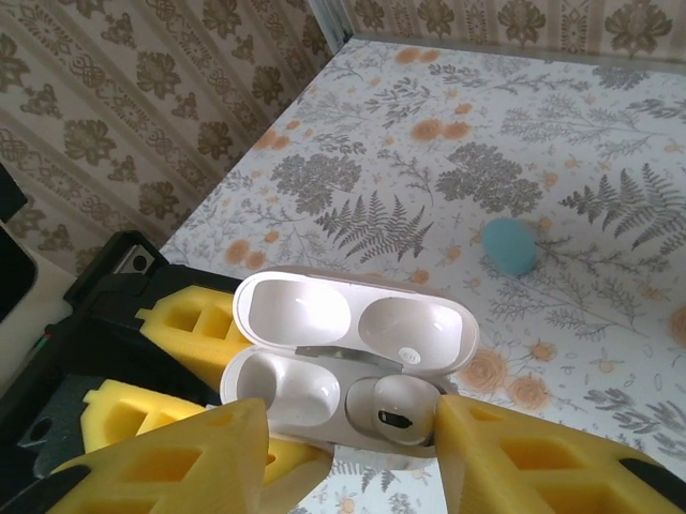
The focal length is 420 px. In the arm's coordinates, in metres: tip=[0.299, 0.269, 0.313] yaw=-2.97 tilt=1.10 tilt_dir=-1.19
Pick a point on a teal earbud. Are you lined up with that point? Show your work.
Teal earbud: pixel (508, 244)
Going straight down, the gripper lands at: (356, 419)
Offset right in the picture: about 0.059 m
Offset up in the picture: about 0.214 m
Picture right, in the arm's axes = (cos(yaw), sin(yaw)) = (cos(-2.97), sin(-2.97)) = (-0.985, -0.171)
Picture up, in the arm's axes = (-sin(yaw), cos(yaw)) = (0.171, -0.985)
Move = offset right * picture right + offset up * picture up = 0.059 * (-0.985, -0.171) + 0.214 * (0.171, -0.985) = (-0.022, -0.221) m
Goal = tip + move = (0.299, 0.269) + (-0.022, -0.221) = (0.277, 0.048) m
Length of the move = sqrt((-0.022)^2 + (-0.221)^2) = 0.222 m
Lined up (within 0.02 m)? 0.222 >= 0.02, so no
